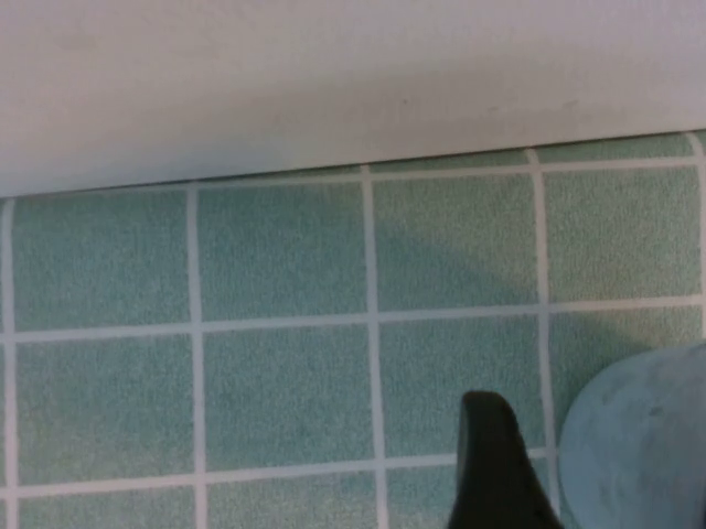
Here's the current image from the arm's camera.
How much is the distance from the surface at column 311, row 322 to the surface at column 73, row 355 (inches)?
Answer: 3.0 in
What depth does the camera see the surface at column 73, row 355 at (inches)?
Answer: 8.4 in
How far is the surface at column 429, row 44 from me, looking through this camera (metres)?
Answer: 0.139 m
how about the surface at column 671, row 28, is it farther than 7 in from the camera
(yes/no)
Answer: no
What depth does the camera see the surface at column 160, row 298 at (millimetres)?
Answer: 218 mm
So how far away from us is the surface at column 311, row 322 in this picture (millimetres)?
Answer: 221 mm
